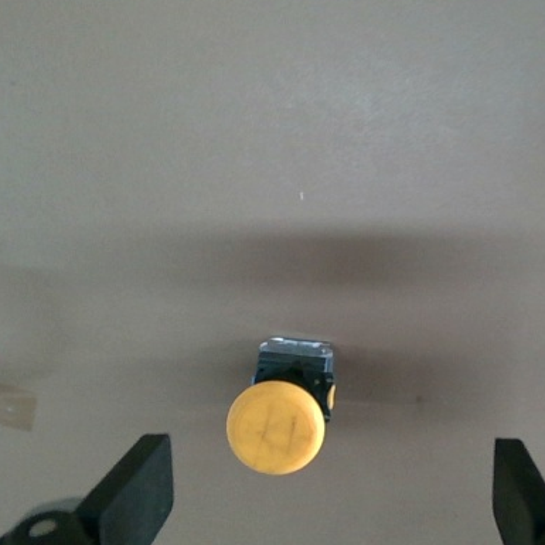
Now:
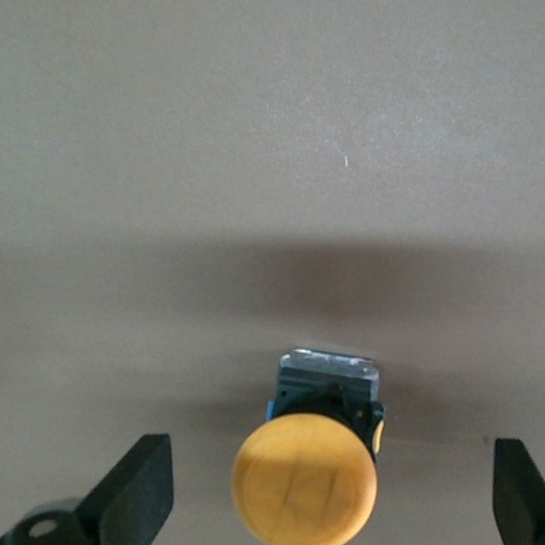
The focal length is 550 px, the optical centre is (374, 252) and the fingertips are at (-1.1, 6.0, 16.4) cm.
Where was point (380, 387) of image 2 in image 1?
[334, 362]
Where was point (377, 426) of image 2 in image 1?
[330, 390]
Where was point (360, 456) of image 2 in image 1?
[311, 406]
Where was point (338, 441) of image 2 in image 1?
[296, 397]
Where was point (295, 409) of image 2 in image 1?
[268, 379]
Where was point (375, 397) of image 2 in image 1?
[329, 369]
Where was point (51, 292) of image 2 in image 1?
[85, 302]
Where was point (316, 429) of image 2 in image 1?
[281, 390]
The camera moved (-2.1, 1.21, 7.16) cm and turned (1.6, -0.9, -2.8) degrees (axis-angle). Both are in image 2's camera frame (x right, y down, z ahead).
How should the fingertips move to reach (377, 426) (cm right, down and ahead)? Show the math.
Match in image 1: (330, 390)
Lens distortion: small
Corrected for the turn = (330, 390) rotated by (-1.6, 0.9, 2.8) degrees = (331, 404)
Shift in x = 331 - 377 = -46 px
Pixels from centre = 331 - 374 = -43 px
Depth = (focal length * move right - pixels from centre * move ahead) / shift = (550 * (-2.1) - (-43) * 7.16) / (-46) = (-1155 - (-307.88)) / (-46) = -847.12 / (-46) = 18.4 cm
Right of the camera = (x - centre x) * depth / focal length = (377 - 374) * 18.4 / 550 = 0.1 cm
Down from the camera = (y - centre y) * depth / focal length = (426 - 252) * 18.4 / 550 = 5.8 cm
From the fingertips = (right, down, depth) - fingertips = (0.1, 5.8, 18.4) - (-1.1, 6.0, 16.4) = (1.2, -0.2, 2.0) cm
Between the fingers? no
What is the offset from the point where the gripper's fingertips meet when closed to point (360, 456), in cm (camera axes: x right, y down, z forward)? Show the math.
Match in image 1: (311, 406)
Lens distortion: small
Corrected for the turn = (311, 406) rotated by (-1.6, 0.9, 2.8) degrees = (311, 419)
Shift in x = 311 - 360 = -49 px
Pixels from centre = 311 - 374 = -63 px
Depth = (focal length * move right - pixels from centre * move ahead) / shift = (550 * (-2.1) - (-63) * 7.16) / (-49) = (-1155 - (-451.08)) / (-49) = -703.92 / (-49) = 14.4 cm
Right of the camera = (x - centre x) * depth / focal length = (360 - 374) * 14.4 / 550 = -0.4 cm
Down from the camera = (y - centre y) * depth / focal length = (456 - 252) * 14.4 / 550 = 5.3 cm
From the fingertips = (right, down, depth) - fingertips = (-0.4, 5.3, 14.4) - (-1.1, 6.0, 16.4) = (0.7, -0.7, -2.0) cm
Between the fingers? yes
